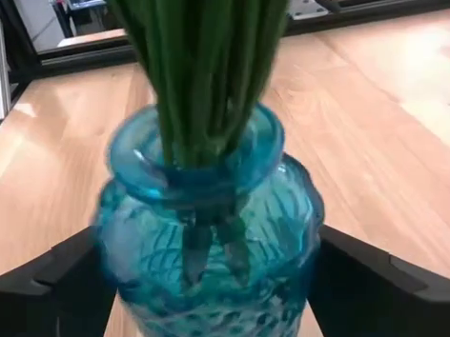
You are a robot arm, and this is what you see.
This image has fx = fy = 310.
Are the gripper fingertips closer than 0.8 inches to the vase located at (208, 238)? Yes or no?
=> No.
